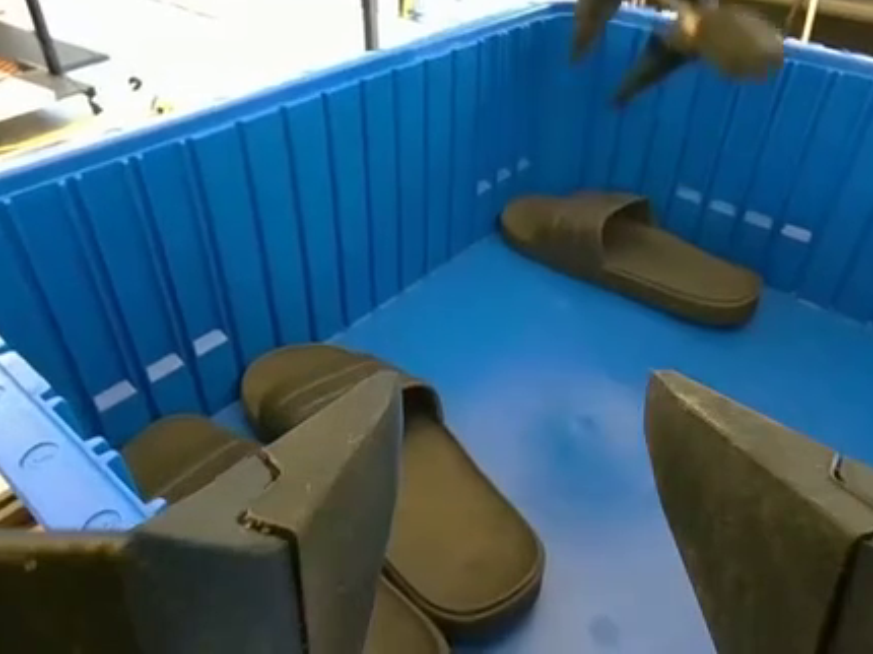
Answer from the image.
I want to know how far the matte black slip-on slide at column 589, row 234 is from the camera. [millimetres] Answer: About 551 millimetres.
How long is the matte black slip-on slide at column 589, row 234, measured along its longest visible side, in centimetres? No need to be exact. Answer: I'd put the matte black slip-on slide at column 589, row 234 at 23 centimetres.
